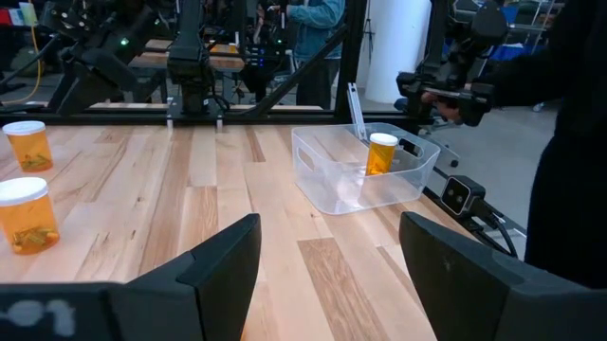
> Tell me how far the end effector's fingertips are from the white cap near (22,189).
approx. 339 mm
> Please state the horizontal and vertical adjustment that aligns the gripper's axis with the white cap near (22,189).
285 mm left and 60 mm down
